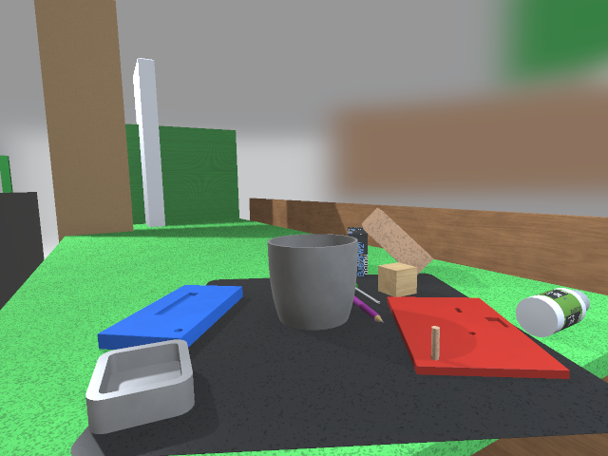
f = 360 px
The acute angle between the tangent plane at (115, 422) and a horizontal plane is 90 deg.
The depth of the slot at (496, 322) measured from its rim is 0.4 cm.
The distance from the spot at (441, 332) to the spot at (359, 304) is 12.9 cm.
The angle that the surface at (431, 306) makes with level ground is 0 deg.
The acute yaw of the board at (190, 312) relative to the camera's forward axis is 10 deg.
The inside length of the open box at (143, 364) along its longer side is 7.1 cm.
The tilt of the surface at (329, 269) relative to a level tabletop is 88 deg.
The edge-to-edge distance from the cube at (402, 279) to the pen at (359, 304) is 5.9 cm.
